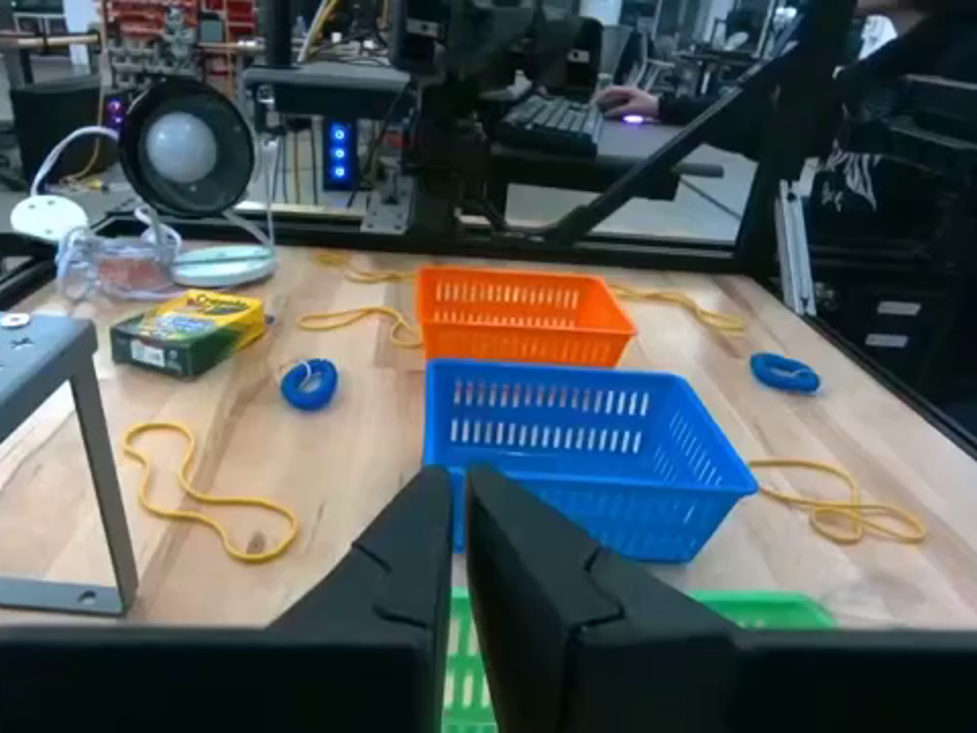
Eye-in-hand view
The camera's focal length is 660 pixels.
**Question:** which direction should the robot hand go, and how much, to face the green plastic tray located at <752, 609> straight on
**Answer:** 4.7 inches to the right, 4.2 inches down

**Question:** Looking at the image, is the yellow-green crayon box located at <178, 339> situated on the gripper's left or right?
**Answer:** left

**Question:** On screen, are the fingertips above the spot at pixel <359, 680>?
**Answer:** yes

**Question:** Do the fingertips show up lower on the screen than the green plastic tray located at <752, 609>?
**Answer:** no

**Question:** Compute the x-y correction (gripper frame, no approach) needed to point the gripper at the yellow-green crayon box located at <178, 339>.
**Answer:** 6.6 inches to the left, 3.2 inches down

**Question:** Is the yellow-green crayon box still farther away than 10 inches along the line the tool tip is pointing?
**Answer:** yes

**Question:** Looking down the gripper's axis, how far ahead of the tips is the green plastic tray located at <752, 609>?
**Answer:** approx. 3.9 inches

